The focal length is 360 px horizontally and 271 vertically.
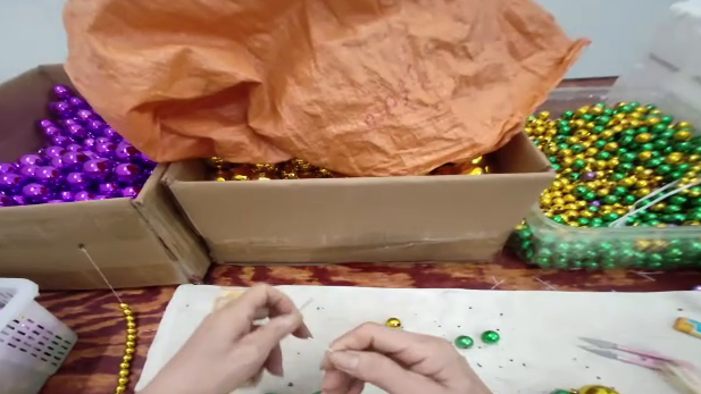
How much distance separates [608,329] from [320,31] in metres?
0.52

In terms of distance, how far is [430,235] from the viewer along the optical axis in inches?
17.80

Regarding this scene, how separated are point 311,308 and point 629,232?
17.93 inches

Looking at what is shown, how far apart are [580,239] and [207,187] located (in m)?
0.45

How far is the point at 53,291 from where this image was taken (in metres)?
0.46

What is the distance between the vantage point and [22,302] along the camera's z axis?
0.31m

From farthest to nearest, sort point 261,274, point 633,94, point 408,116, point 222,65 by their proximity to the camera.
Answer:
1. point 633,94
2. point 261,274
3. point 408,116
4. point 222,65

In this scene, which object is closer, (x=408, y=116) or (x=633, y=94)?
(x=408, y=116)

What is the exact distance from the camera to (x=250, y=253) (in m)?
0.49

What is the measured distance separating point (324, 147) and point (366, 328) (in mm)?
258

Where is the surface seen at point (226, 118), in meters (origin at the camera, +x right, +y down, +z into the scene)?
(-0.132, -0.108, 0.405)

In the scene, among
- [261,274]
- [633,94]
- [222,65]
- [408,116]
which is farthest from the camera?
[633,94]

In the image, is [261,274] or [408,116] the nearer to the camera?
[408,116]

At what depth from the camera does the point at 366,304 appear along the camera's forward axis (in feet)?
1.46

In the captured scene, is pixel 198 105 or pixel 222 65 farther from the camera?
pixel 198 105

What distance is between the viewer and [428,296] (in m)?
0.46

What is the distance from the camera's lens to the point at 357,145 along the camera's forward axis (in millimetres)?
387

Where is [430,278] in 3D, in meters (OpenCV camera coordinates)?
(0.112, 0.153, 0.495)

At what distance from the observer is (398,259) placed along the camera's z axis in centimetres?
50.4

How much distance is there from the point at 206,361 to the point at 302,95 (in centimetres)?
31.1

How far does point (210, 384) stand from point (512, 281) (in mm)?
434

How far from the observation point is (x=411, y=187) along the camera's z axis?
381 mm

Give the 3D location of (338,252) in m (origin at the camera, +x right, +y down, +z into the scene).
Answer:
(-0.016, 0.102, 0.487)
